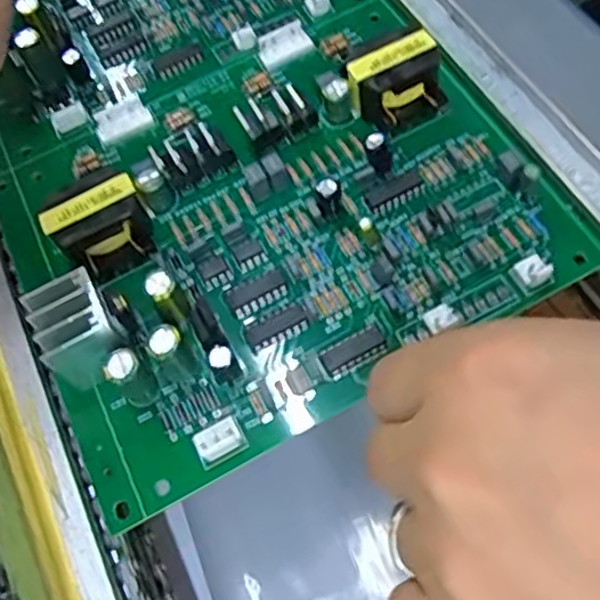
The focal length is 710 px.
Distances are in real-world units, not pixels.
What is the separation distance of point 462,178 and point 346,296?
5.6cm

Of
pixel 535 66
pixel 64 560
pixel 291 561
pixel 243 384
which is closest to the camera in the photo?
pixel 64 560

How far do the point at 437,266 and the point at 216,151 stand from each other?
0.079 meters

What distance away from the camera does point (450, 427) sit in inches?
5.46

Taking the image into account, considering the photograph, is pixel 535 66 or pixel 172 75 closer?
pixel 172 75

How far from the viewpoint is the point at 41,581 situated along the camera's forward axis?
17.9 cm

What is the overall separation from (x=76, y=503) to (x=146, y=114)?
5.18 inches

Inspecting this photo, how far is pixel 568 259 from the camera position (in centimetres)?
21.4

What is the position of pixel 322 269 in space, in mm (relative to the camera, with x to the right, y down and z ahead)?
(7, -10, 218)

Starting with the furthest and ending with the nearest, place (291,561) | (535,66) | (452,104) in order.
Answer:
(535,66)
(291,561)
(452,104)

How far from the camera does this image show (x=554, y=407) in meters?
0.127

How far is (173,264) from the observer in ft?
0.732

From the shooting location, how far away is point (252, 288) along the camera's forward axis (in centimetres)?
21.5

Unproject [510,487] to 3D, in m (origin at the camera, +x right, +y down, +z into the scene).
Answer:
(0.036, 0.032, 0.126)

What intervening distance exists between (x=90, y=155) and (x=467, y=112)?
0.130 m

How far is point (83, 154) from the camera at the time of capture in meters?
0.242

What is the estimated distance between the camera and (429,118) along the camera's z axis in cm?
23.7

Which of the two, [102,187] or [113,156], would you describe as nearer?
[102,187]

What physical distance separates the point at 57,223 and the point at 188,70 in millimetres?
84

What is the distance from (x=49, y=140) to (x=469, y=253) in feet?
0.498

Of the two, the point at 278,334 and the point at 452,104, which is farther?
the point at 452,104

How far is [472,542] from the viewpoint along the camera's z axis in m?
0.130

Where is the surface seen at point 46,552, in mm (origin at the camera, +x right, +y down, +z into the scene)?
(-64, 63, 184)
